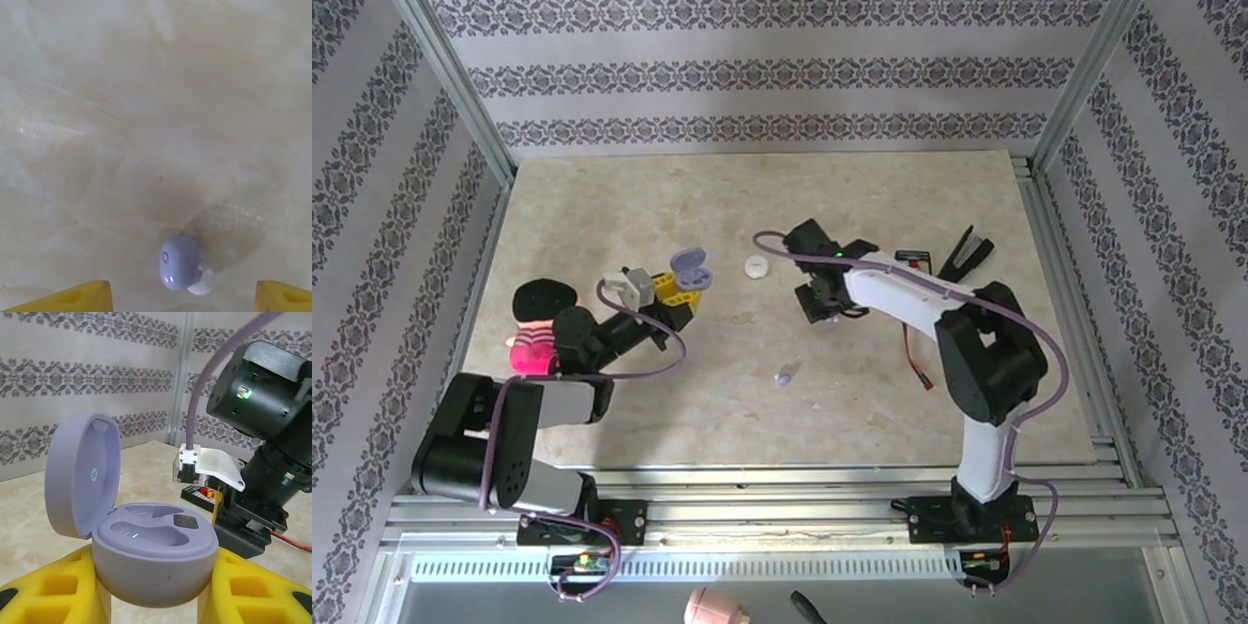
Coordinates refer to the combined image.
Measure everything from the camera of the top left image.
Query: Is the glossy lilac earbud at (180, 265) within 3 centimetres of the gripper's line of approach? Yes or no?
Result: Yes.
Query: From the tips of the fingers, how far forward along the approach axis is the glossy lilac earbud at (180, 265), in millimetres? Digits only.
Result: 33
